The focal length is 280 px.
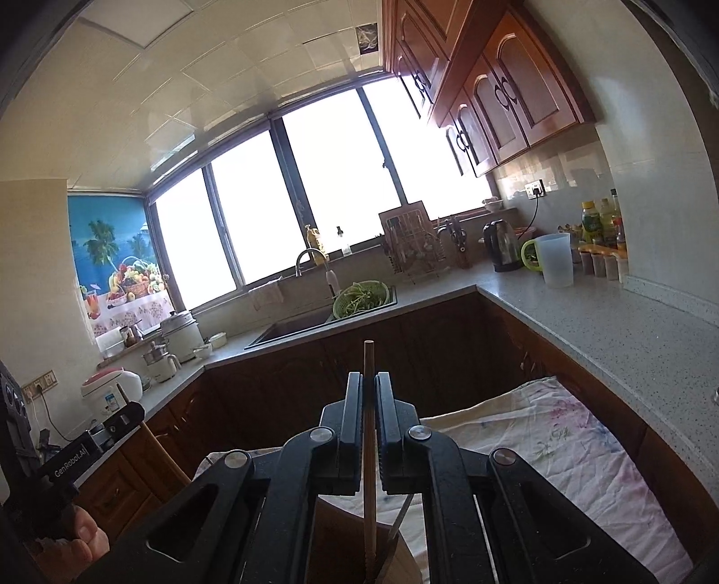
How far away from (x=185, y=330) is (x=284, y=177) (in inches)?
48.88

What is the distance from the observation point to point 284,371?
126.6 centimetres

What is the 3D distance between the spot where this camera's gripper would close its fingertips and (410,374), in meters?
1.138

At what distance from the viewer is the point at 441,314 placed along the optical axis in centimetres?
113.4

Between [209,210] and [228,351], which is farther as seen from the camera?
[209,210]

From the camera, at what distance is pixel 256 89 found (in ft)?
4.094

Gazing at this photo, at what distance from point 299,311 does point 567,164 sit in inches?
66.98

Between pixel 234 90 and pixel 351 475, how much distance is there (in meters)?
1.925

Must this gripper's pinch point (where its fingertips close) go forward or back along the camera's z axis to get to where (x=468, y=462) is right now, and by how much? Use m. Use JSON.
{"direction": "back", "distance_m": 0.066}

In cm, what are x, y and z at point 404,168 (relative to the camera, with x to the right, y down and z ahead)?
(26.6, -93.8, 168.2)

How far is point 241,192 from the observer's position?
5.929 feet

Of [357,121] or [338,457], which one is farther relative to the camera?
[357,121]

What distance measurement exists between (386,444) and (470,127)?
1452mm

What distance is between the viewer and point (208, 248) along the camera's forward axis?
1.910 m

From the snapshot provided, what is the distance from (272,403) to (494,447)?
121.3cm

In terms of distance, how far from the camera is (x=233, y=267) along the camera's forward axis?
192.2 cm

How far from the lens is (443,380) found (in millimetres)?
1213

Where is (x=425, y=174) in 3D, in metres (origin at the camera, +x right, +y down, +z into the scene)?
(0.405, -0.895, 1.678)

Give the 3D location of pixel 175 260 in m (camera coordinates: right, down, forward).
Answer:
(-1.623, -0.408, 1.950)

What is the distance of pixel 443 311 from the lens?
44.52 inches

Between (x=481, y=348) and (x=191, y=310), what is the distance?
83.84 inches

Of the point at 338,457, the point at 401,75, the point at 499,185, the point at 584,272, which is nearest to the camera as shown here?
the point at 338,457

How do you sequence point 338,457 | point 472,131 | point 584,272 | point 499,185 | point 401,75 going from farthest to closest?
point 499,185, point 401,75, point 472,131, point 584,272, point 338,457

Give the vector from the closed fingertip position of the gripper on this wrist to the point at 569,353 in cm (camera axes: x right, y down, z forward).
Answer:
(41.3, 5.5, 31.6)

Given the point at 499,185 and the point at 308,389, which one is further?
the point at 499,185

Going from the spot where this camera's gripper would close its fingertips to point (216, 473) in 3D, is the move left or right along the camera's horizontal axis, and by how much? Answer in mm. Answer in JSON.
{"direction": "left", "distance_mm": 39}

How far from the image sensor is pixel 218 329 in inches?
73.30
